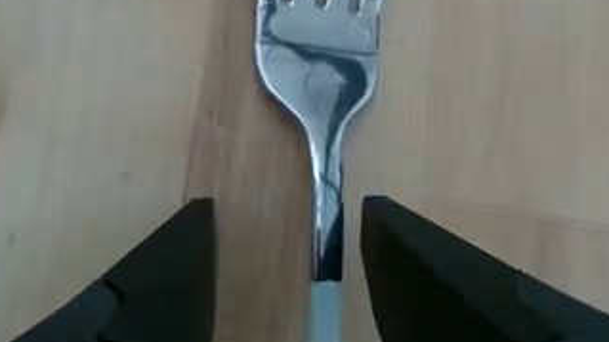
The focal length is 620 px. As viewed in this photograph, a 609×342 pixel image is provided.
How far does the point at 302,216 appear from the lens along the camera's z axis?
0.11 metres

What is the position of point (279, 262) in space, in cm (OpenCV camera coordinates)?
(-0.5, 1.5, 10.8)

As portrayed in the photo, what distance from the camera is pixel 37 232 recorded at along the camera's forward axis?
3.77 inches

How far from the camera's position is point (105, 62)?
102mm

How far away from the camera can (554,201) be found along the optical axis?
0.13 meters

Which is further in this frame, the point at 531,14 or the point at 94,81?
the point at 531,14

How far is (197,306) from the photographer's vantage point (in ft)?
0.27

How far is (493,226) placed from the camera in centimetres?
12.3

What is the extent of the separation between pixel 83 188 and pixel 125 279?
0.03 metres

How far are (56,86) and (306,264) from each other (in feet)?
0.17

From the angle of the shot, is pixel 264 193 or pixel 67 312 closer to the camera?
pixel 67 312

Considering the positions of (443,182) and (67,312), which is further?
(443,182)

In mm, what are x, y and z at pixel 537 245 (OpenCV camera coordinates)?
(43, 14, 125)

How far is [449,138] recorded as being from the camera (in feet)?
0.40

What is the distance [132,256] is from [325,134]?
0.144 feet

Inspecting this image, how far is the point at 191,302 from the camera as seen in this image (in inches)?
3.15
